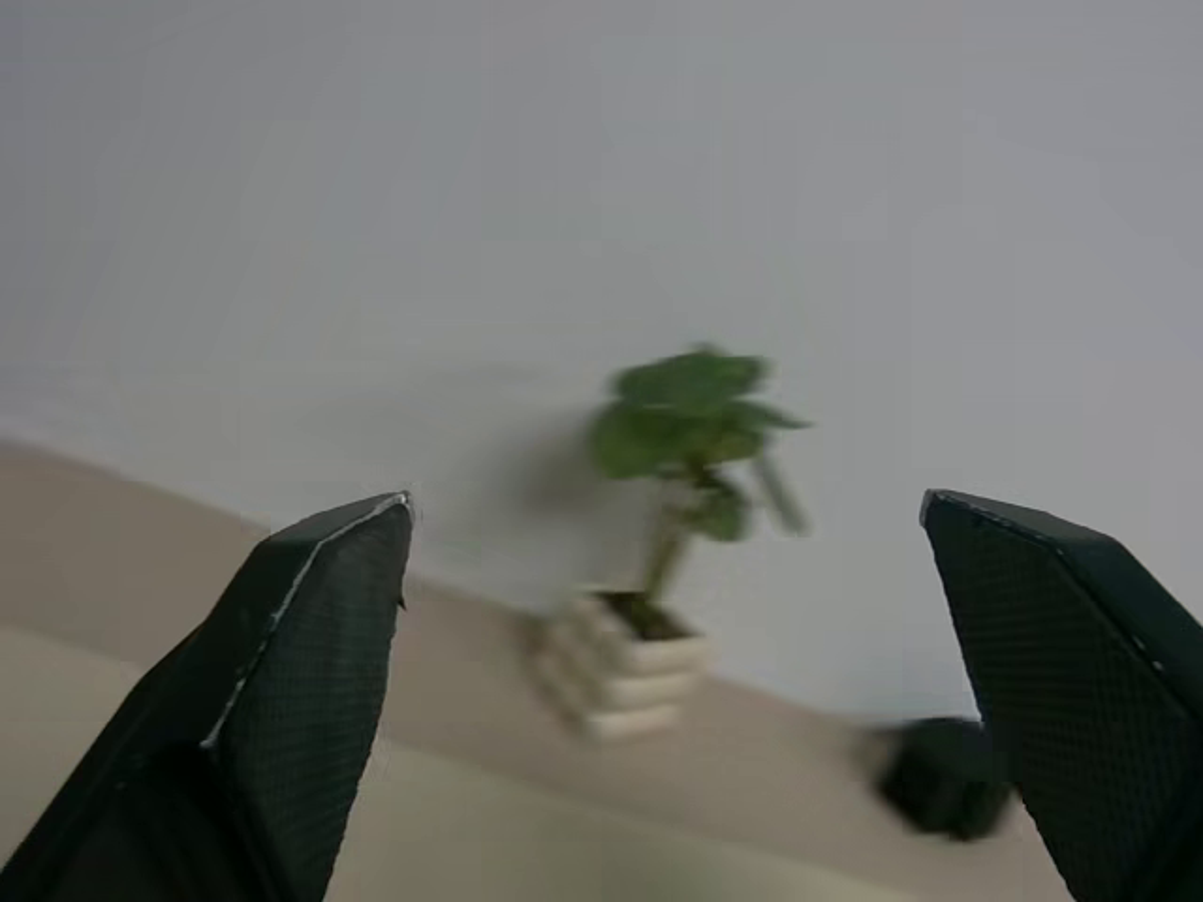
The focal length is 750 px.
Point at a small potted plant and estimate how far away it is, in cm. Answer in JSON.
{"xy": [621, 662], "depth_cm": 49.0}
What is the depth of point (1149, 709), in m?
0.061
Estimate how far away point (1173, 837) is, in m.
0.062
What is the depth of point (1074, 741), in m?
0.071
